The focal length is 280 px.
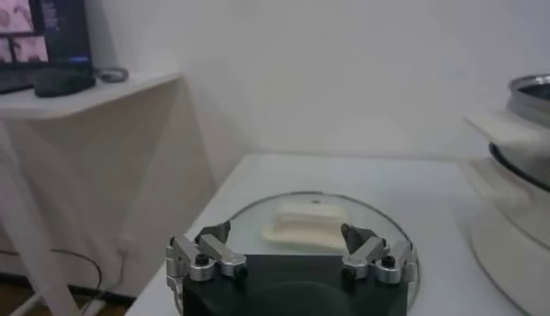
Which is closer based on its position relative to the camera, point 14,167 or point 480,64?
point 480,64

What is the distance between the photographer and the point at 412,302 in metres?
0.321

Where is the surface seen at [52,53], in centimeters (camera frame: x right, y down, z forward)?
(-56.7, -26.9, 70.9)

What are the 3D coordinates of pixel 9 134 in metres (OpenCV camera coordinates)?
(-0.907, -0.086, 0.953)

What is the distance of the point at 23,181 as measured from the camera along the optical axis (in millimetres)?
1026

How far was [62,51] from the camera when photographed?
2.301 ft

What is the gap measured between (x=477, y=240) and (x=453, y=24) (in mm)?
399

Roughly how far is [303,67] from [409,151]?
12.03 inches

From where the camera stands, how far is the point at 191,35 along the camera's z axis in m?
0.655

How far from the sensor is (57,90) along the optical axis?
462mm

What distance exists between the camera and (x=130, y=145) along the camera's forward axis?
2.748 feet

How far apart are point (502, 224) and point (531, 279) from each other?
0.057 metres

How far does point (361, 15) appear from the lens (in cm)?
55.6

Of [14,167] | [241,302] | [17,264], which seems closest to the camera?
[241,302]

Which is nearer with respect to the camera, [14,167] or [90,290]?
[14,167]

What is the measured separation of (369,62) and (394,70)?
5.2cm

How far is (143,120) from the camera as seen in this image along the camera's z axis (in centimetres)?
78.7

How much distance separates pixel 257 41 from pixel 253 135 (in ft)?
0.731

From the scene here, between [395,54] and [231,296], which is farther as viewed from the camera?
[395,54]

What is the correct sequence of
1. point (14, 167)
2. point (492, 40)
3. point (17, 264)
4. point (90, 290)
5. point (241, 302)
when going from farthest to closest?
point (17, 264) > point (90, 290) > point (14, 167) > point (492, 40) > point (241, 302)

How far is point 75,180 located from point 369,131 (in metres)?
0.974

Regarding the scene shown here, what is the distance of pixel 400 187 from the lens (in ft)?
1.750

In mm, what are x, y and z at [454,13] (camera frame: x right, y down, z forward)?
(330, -271, 518)
